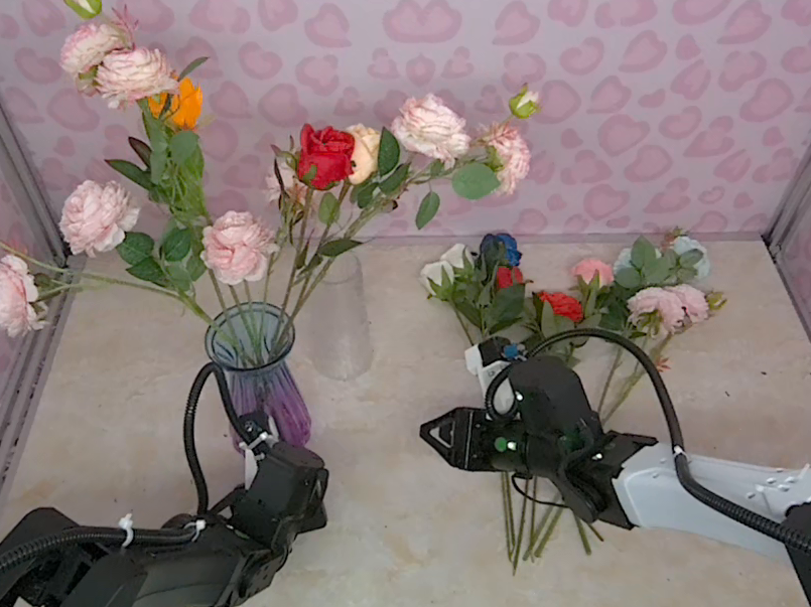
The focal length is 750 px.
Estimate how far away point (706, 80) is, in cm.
105.4
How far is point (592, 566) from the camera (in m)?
0.894
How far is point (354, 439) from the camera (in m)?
1.005
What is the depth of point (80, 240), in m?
0.711
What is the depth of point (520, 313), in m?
1.110
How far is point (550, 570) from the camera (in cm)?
89.4
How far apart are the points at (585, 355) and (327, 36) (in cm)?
57.3
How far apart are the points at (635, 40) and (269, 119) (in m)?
0.517
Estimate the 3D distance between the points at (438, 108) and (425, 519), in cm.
50.2
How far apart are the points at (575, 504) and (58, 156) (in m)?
0.896
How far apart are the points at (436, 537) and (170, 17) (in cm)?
74.0
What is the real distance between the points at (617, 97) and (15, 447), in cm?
96.5
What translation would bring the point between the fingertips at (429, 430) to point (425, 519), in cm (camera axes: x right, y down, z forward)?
-0.3, 11.6, 3.2
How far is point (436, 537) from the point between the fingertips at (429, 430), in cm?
13.6
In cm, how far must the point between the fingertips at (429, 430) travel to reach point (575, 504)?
24.0
